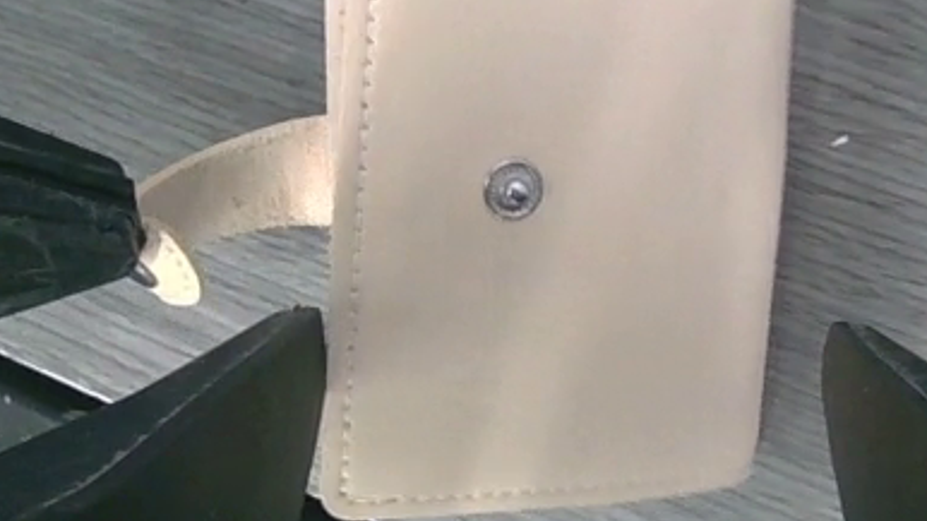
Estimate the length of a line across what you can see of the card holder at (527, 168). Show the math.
True size ≈ 8.9 cm
Edge pixels: (236, 140), (781, 193)
Size in the image = √((781 − 236)² + (193 − 140)²) = 548 px
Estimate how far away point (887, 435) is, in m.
0.12
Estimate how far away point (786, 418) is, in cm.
19.1
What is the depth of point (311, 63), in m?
0.20
